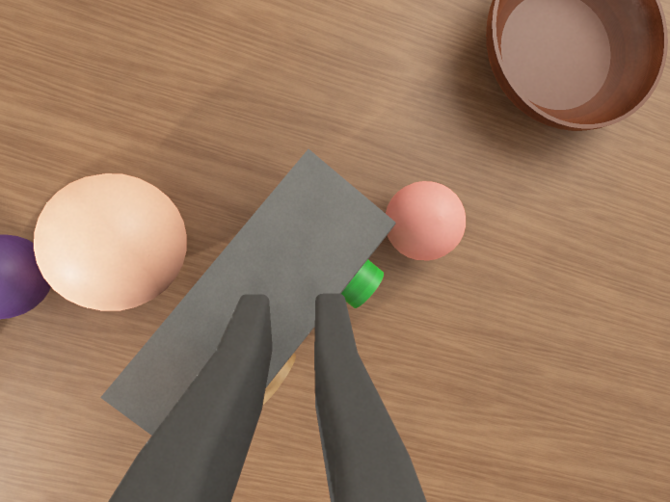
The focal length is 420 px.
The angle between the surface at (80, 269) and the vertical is 67°.
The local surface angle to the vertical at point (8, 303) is 40°.
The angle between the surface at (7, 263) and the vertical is 53°.
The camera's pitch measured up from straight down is 9°.
